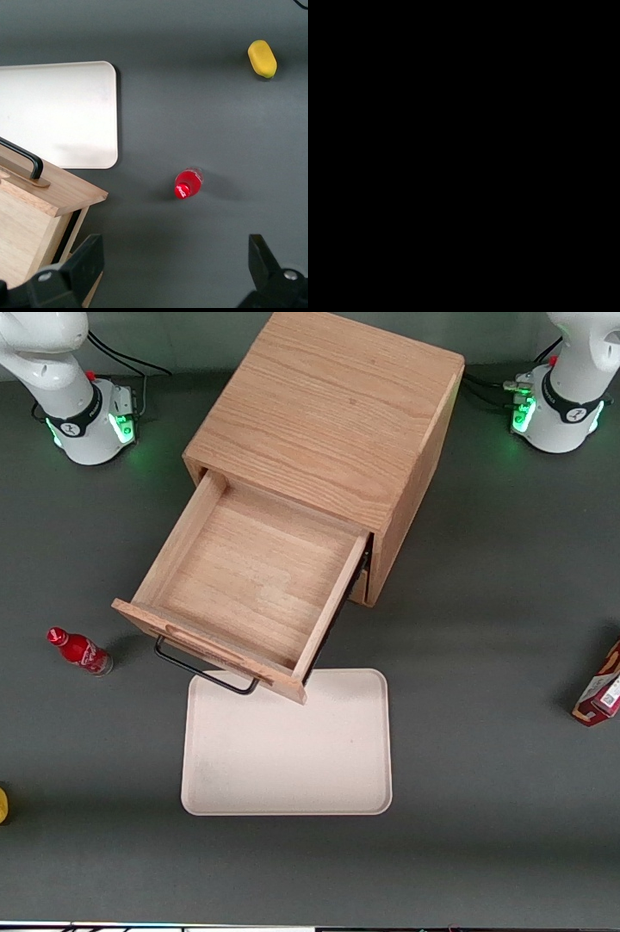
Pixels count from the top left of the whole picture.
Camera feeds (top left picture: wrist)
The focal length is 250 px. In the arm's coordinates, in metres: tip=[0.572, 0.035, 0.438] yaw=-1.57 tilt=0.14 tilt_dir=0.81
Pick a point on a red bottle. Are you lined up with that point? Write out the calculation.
Red bottle: pixel (187, 184)
Going straight down, the gripper lands at: (205, 169)
Error right in the image ~ -0.024 m
Error up in the image ~ -0.009 m
Image right, in the arm's axes = (cos(yaw), sin(yaw)) = (cos(-1.57), sin(-1.57)) = (0.001, -1.000)
Image up, in the arm's axes = (-sin(yaw), cos(yaw)) = (1.000, 0.001)
Move = error right * image right + error up * image up = -0.024 * (0.001, -1.000) + (-0.009) * (1.000, 0.001) = (-0.009, 0.024) m
New position = tip + move = (0.572, 0.035) + (-0.009, 0.024) = (0.563, 0.059) m
Distance to move = sqrt((-0.009)**2 + 0.024**2) = 0.026 m
Lined up (within 0.02 m)? 0.026 >= 0.02, so no
